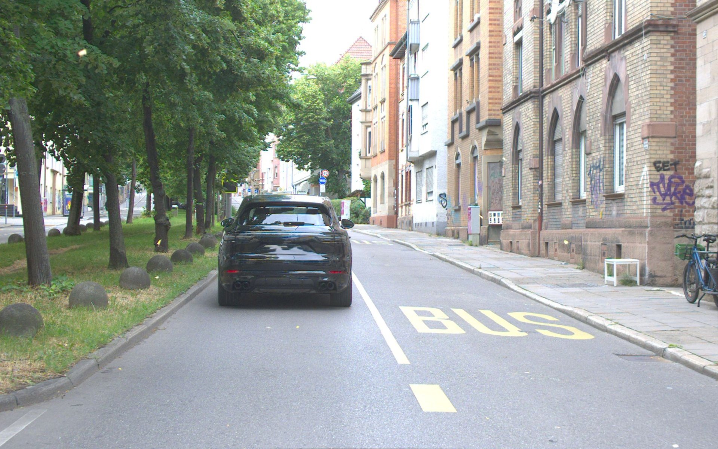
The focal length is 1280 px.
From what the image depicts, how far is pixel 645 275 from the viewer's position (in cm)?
2465

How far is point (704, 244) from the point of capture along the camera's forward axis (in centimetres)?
2009

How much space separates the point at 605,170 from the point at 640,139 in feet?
9.33

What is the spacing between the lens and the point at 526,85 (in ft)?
129

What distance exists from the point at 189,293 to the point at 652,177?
10083 mm

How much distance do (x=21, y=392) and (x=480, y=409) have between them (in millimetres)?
3457

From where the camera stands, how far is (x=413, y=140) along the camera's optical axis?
7364cm

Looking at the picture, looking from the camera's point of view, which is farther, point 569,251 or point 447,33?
point 447,33

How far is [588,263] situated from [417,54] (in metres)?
41.7

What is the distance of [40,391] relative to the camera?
382 inches

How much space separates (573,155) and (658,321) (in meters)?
17.7

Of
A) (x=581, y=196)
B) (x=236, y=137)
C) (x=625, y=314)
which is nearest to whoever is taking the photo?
(x=625, y=314)

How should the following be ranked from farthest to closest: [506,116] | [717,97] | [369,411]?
1. [506,116]
2. [717,97]
3. [369,411]

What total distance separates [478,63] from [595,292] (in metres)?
26.9

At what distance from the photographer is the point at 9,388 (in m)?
9.68

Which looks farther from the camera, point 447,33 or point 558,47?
point 447,33

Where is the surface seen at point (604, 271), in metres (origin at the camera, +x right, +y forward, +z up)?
(5.45, 28.16, -1.13)

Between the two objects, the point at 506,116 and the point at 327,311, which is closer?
the point at 327,311

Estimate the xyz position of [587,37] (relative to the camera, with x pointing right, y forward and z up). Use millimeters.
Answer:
(5815, 32264, 4554)

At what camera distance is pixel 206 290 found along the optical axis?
20966mm

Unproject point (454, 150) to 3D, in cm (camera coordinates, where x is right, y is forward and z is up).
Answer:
(442, 5762, 309)

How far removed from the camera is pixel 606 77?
2863 centimetres

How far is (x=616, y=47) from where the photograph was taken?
27.3m
